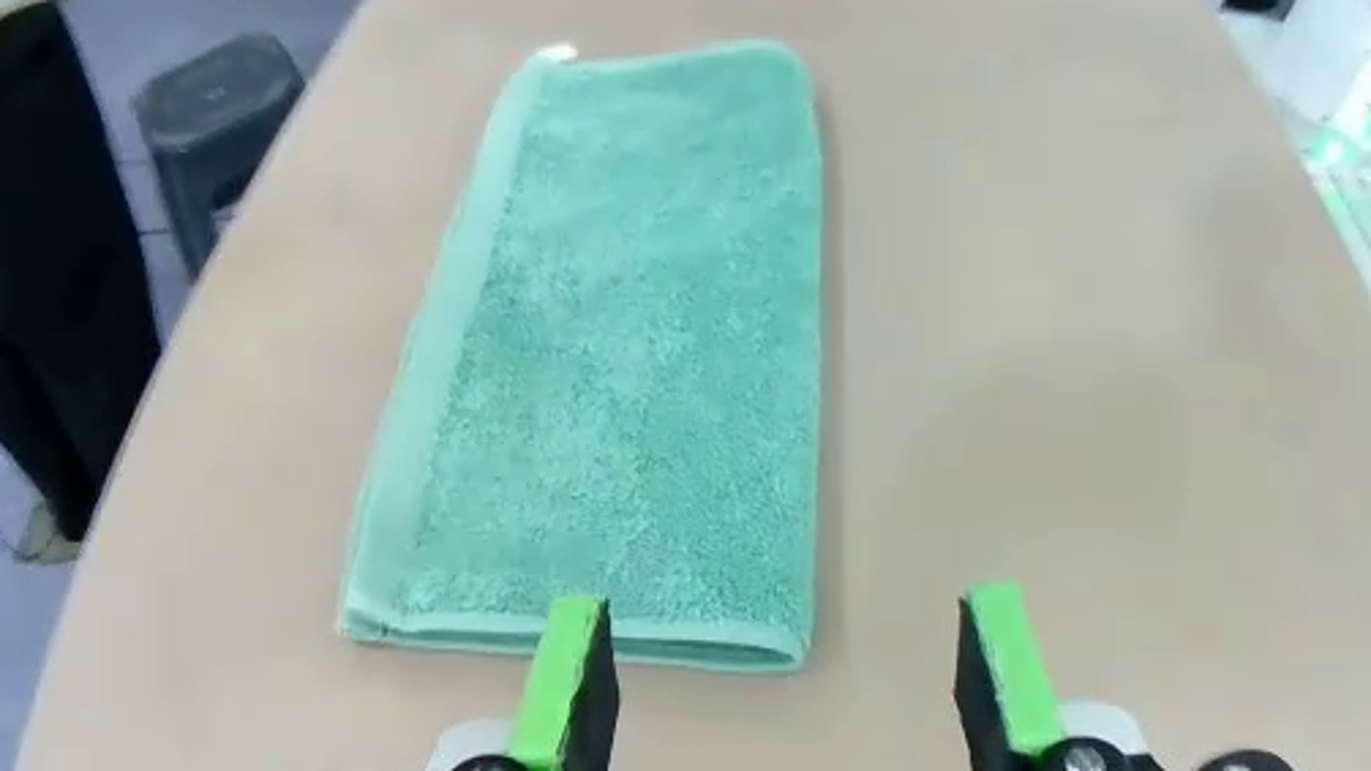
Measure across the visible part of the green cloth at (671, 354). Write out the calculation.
Physical size ≈ 17.6 cm
Endpoints: (407, 349), (819, 358)
Size in the image = √((819 - 407)² + (358 - 349)²) = 412 px
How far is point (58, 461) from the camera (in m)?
1.036
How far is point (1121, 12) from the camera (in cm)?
62.9
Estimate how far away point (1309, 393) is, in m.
0.419
